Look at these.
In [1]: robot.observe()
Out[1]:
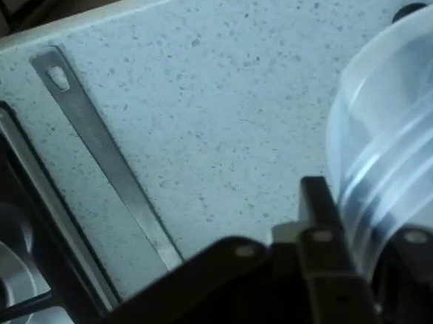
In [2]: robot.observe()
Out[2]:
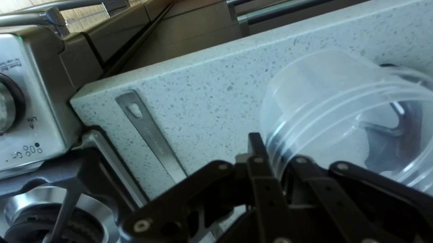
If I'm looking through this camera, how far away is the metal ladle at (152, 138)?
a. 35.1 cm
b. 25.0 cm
b.

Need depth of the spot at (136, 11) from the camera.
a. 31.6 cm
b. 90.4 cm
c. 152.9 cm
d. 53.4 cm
d.

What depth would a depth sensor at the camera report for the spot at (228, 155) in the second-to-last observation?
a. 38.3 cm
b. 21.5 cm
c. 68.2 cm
a.

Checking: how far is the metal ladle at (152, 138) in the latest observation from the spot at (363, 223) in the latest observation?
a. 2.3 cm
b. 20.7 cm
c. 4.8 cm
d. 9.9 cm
b.

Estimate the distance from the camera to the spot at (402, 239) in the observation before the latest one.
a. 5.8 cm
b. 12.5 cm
b.

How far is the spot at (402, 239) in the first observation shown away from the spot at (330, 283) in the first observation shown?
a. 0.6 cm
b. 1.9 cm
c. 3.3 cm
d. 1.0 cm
c.

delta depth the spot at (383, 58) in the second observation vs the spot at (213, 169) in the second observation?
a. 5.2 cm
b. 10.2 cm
b.

